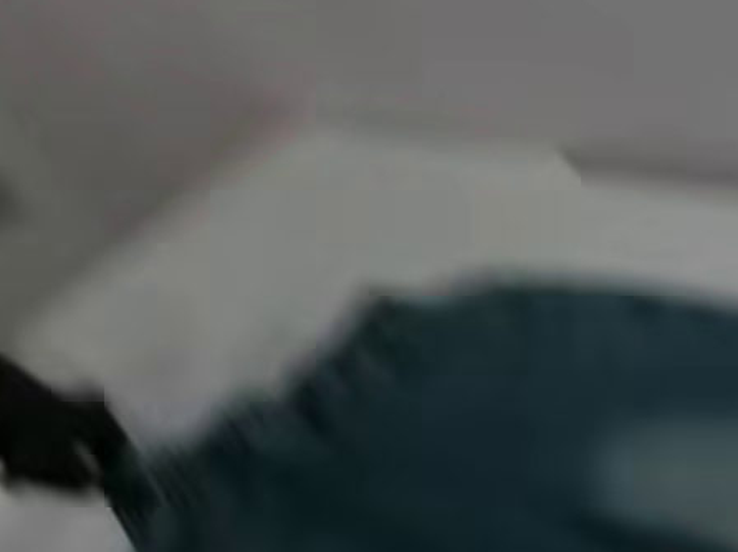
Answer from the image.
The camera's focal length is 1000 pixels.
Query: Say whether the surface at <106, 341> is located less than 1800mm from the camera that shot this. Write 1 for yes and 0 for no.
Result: 1
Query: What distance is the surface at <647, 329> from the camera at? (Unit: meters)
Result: 0.599m.
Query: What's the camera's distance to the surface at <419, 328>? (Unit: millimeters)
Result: 707mm.
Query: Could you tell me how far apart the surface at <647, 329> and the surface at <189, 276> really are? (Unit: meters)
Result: 0.482m.
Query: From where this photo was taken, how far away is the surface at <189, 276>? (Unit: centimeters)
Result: 94.4cm.
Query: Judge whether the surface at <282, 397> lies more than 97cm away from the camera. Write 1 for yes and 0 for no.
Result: 0
